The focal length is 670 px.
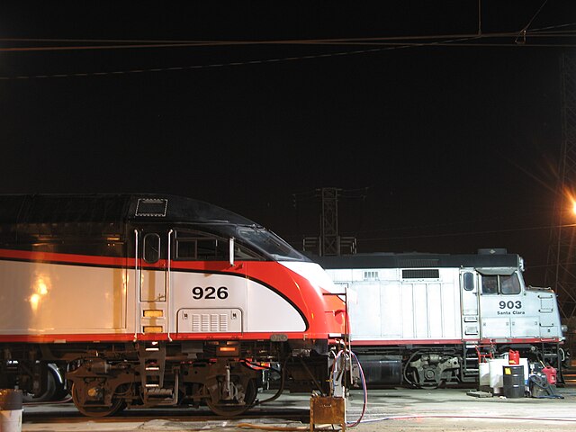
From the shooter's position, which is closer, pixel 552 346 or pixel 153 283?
pixel 153 283

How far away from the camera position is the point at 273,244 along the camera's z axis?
1183 centimetres

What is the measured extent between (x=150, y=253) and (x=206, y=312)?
54.5 inches

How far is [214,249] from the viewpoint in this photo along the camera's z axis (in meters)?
11.6

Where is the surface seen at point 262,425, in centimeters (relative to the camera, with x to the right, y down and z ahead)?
(-42, 340, 1094)

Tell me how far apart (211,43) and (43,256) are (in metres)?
5.17

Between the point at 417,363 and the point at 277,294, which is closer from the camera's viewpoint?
the point at 277,294

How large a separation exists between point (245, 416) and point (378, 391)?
691 centimetres

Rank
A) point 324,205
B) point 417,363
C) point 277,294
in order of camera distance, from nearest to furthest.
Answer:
point 277,294
point 417,363
point 324,205

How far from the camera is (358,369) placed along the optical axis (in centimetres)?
1136

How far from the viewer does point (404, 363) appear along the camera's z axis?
19188mm

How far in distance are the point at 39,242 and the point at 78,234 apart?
71cm

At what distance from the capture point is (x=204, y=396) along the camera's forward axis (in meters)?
11.7

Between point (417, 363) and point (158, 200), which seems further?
point (417, 363)

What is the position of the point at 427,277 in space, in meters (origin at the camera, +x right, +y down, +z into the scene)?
(3.95, 1.75, 19.17)

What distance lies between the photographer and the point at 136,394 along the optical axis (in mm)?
11766

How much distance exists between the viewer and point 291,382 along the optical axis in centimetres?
1177

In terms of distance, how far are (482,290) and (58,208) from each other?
1210 centimetres

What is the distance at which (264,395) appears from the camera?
53.8ft

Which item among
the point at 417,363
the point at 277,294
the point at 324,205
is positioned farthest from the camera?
the point at 324,205

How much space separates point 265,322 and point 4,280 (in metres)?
4.56

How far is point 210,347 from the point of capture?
11.6m

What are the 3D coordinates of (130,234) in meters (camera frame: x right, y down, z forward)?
(-2.71, 0.32, 11.57)
